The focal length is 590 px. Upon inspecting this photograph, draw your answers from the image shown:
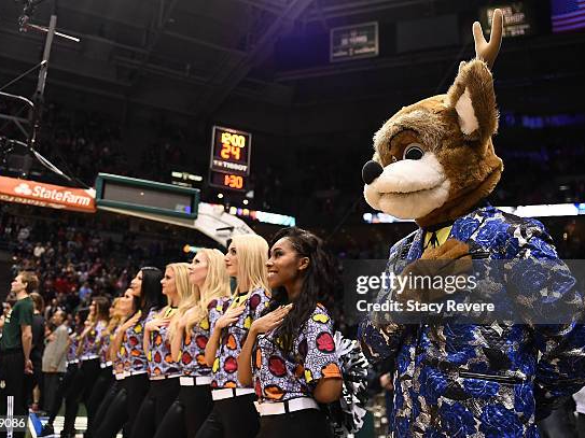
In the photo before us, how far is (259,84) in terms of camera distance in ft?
71.4

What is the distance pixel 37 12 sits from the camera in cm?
1475

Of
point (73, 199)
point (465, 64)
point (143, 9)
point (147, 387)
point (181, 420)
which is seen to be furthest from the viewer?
point (143, 9)

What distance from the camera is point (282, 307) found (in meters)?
2.70

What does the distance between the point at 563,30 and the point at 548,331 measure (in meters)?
16.5

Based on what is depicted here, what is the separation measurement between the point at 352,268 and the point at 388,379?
3.31 meters

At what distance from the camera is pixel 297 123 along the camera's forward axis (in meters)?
23.6

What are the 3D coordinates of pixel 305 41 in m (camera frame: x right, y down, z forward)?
(0.45, -6.15, 20.26)

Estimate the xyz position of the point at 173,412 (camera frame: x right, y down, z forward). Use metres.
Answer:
(-0.74, 1.22, 3.66)

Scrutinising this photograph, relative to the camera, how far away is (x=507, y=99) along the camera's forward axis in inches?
820

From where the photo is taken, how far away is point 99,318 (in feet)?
23.6

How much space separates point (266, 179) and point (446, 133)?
72.3 ft

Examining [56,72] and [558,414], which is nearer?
[558,414]

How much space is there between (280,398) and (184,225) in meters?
3.48

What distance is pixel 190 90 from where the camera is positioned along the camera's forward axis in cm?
2106

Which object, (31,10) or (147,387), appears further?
(31,10)

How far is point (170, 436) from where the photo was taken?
3.54 metres

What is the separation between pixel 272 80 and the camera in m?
21.8

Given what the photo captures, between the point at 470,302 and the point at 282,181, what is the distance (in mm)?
22924

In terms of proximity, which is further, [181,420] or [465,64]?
[181,420]

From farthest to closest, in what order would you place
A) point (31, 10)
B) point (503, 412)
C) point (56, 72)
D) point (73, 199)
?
1. point (56, 72)
2. point (31, 10)
3. point (73, 199)
4. point (503, 412)

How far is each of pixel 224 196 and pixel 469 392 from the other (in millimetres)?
6478

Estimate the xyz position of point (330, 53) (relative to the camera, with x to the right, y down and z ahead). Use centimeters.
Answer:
(120, -529, 1869)
